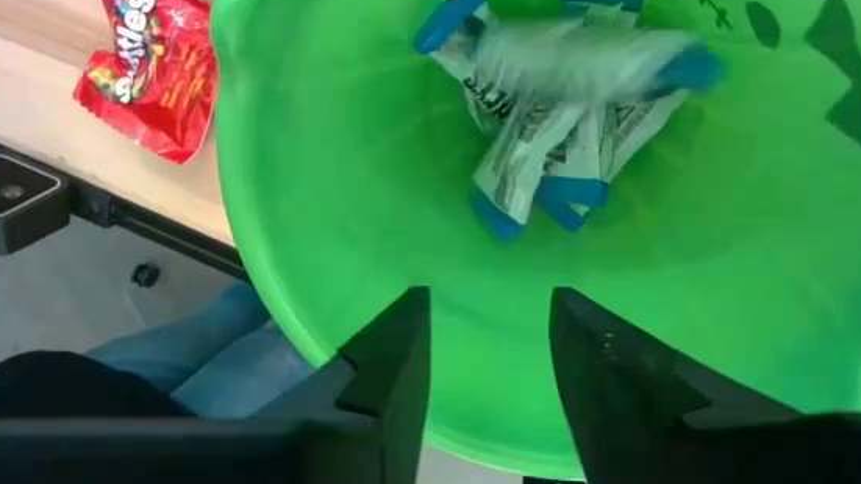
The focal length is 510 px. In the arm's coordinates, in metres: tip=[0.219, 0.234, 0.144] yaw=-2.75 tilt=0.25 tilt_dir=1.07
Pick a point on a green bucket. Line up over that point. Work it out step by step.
Green bucket: pixel (768, 247)
Where the gripper would land: (534, 159)
Offset right in the image ≈ 0.073 m
Offset up in the image ≈ -0.011 m
Image right, in the arm's axes = (cos(yaw), sin(yaw)) = (cos(-2.75), sin(-2.75)) = (-0.924, -0.382)
Image up, in the arm's axes = (-sin(yaw), cos(yaw)) = (0.382, -0.924)
Move = offset right × image right + offset up × image up = 0.073 × (-0.924, -0.382) + (-0.011) × (0.382, -0.924) = (-0.072, -0.018) m
Target = tip + move = (0.219, 0.234) + (-0.072, -0.018) = (0.147, 0.216) m
Length of the move = √((-0.072)² + (-0.018)²) = 0.074 m
Lined up already (within 0.02 m)? 0.074 ≥ 0.02, so no
